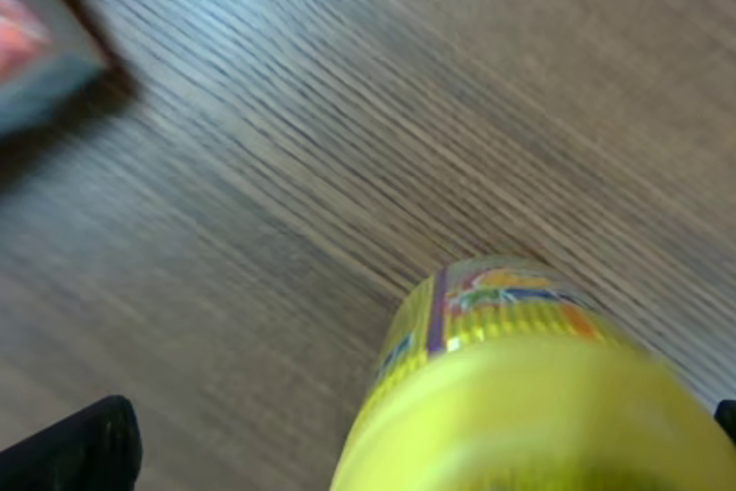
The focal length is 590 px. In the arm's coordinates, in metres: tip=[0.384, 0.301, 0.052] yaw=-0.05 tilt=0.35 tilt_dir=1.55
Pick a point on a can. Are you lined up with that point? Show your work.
Can: pixel (531, 437)
Going straight down, the gripper lands at: (421, 427)
Offset right in the image: about 0.012 m
Offset up in the image: about 0.013 m
Image right, in the arm's axes = (cos(yaw), sin(yaw)) = (cos(-0.05), sin(-0.05)) = (0.999, -0.050)
Image up, in the arm's axes = (-sin(yaw), cos(yaw)) = (0.050, 0.999)
Move = offset right * image right + offset up * image up = 0.012 * (0.999, -0.050) + 0.013 * (0.050, 0.999) = (0.013, 0.012) m
New position = tip + move = (0.384, 0.301) + (0.013, 0.012) = (0.397, 0.313) m
Length of the move = sqrt(0.013^2 + 0.012^2) = 0.018 m
Lined up (within 0.02 m)? 0.018 < 0.02, so yes
